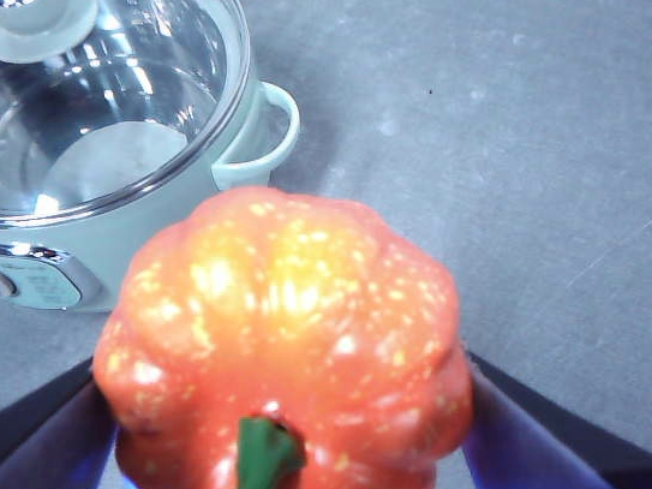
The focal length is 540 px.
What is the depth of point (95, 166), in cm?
45.4
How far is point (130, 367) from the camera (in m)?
0.103
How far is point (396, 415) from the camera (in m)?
0.097
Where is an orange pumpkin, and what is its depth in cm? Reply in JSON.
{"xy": [289, 318], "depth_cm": 9.4}
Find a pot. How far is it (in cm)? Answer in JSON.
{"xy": [24, 284], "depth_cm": 32.8}
